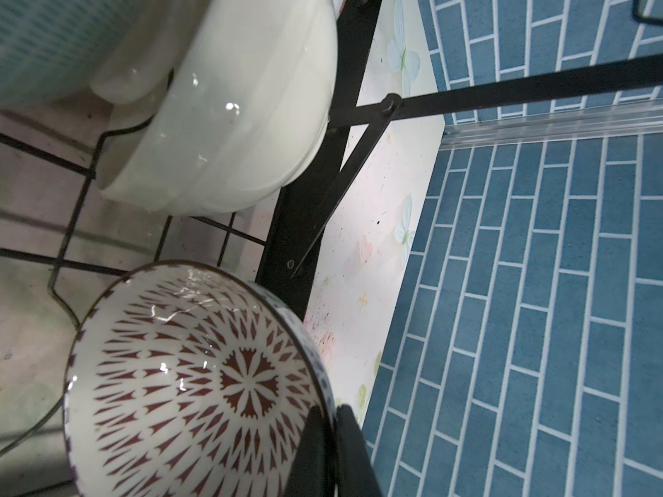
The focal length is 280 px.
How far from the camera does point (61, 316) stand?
0.432 ft

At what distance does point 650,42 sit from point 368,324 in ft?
1.714

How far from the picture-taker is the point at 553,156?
1.711 feet

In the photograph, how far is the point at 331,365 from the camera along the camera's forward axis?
13.29 inches

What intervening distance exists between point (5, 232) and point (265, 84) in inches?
5.13

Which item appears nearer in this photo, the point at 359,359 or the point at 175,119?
the point at 175,119

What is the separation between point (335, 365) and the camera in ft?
1.130

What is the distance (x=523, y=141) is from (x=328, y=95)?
60.6 cm

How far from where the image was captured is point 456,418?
1.398 feet

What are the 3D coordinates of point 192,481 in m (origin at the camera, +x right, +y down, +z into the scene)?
(-0.064, 0.099, 0.122)

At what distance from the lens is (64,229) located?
0.130 metres

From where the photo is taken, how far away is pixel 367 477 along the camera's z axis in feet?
0.206

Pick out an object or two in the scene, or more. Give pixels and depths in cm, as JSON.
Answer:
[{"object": "diamond-pattern bowl", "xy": [189, 378], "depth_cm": 13.8}]

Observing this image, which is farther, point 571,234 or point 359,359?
point 571,234

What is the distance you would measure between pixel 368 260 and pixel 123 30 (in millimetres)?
336

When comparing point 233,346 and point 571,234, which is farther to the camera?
point 571,234

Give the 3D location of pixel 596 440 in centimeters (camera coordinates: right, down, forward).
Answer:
(33.1, 22.5, 34.5)

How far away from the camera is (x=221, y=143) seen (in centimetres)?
7.8
